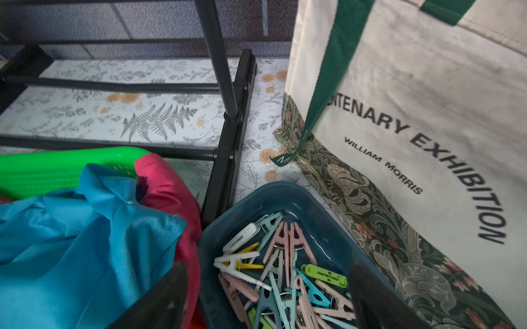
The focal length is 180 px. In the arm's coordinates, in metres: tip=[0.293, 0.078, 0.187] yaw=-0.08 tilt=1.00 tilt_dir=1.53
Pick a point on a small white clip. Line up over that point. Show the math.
Small white clip: at (235, 257)
Going straight down, the gripper lands at: (273, 278)
Error right in the image ≈ -0.049 m
Error up in the image ≈ 0.020 m
Image right, in the arm's axes = (cos(yaw), sin(yaw)) = (cos(-0.08), sin(-0.08)) = (0.997, -0.080)
Image up, in the arm's axes = (-sin(yaw), cos(yaw)) = (0.080, 0.997)
Move = error right · image right + error up · image up = -0.049 · (0.997, -0.080) + 0.020 · (0.080, 0.997) = (-0.047, 0.024) m
New position = tip + move = (0.293, 0.078) + (-0.047, 0.024) = (0.246, 0.102) m
Length of the move = √((-0.047)² + 0.024²) = 0.053 m
Lined up before the move (within 0.02 m)? 0.053 ≥ 0.02, so no
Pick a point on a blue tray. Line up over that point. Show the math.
Blue tray: at (282, 196)
Going straight down, the gripper lands at: (273, 278)
Error right in the image ≈ 0.015 m
Error up in the image ≈ 0.091 m
Image right, in the arm's axes = (cos(yaw), sin(yaw)) = (cos(-0.08), sin(-0.08)) = (0.997, -0.080)
Image up, in the arm's axes = (-sin(yaw), cos(yaw)) = (0.080, 0.997)
Move = error right · image right + error up · image up = 0.015 · (0.997, -0.080) + 0.091 · (0.080, 0.997) = (0.022, 0.090) m
New position = tip + move = (0.293, 0.078) + (0.022, 0.090) = (0.315, 0.168) m
Length of the move = √(0.022² + 0.090²) = 0.093 m
Lined up before the move (within 0.02 m)? 0.093 ≥ 0.02, so no
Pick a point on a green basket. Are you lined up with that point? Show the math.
Green basket: at (63, 167)
Going straight down, the gripper lands at: (273, 278)
Error right in the image ≈ -0.274 m
Error up in the image ≈ 0.114 m
Image right, in the arm's axes = (cos(yaw), sin(yaw)) = (cos(-0.08), sin(-0.08)) = (0.997, -0.080)
Image up, in the arm's axes = (-sin(yaw), cos(yaw)) = (0.080, 0.997)
Move = error right · image right + error up · image up = -0.274 · (0.997, -0.080) + 0.114 · (0.080, 0.997) = (-0.264, 0.136) m
New position = tip + move = (0.293, 0.078) + (-0.264, 0.136) = (0.029, 0.214) m
Length of the move = √((-0.264)² + 0.136²) = 0.297 m
Lined up (within 0.02 m)? 0.297 ≥ 0.02, so no
